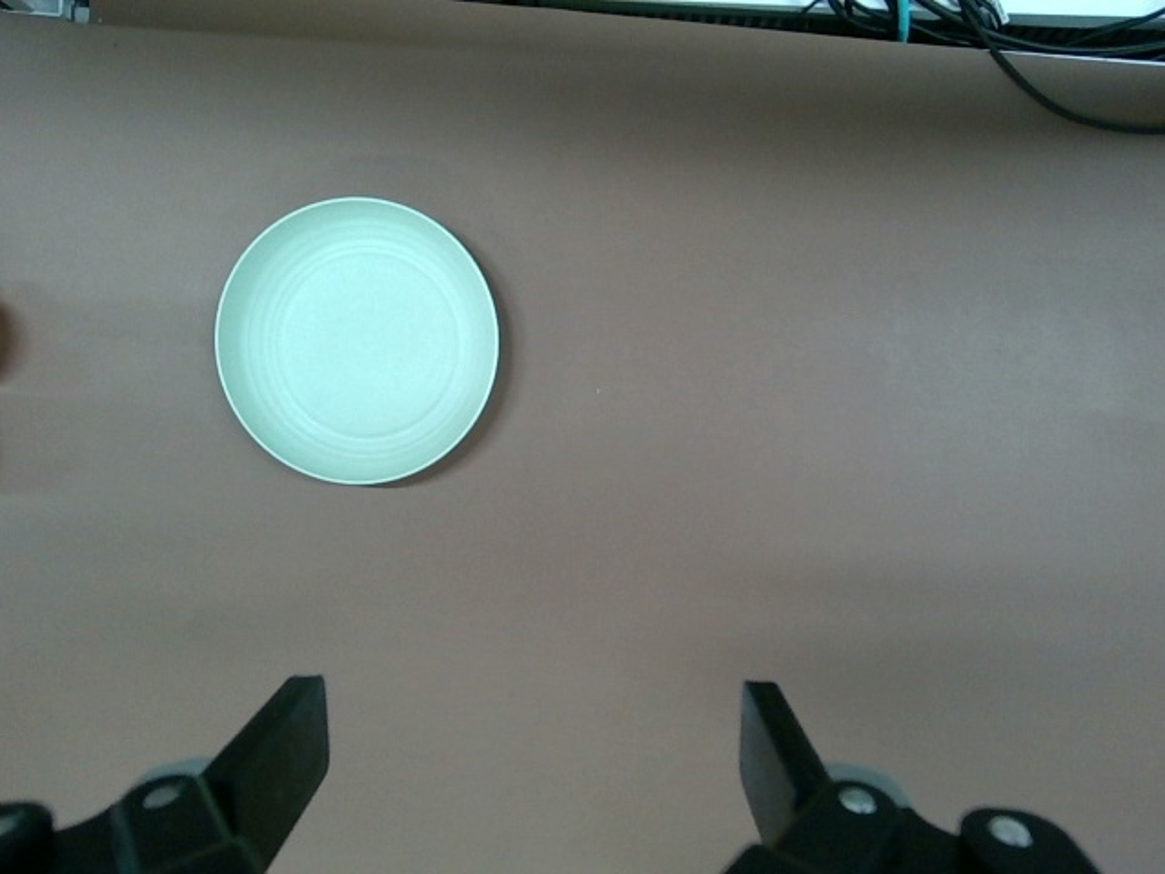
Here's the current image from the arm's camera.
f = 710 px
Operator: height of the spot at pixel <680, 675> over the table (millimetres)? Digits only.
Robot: 0
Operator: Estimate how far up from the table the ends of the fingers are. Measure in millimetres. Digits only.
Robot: 417
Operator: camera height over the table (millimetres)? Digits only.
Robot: 580
